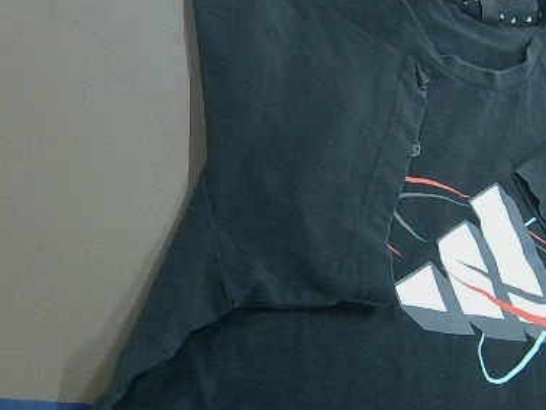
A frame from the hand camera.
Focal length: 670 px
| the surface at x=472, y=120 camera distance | 498 mm |
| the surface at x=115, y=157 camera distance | 348 mm |
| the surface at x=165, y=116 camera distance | 372 mm |
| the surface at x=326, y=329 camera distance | 371 mm |
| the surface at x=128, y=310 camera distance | 325 mm |
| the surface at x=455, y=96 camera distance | 496 mm |
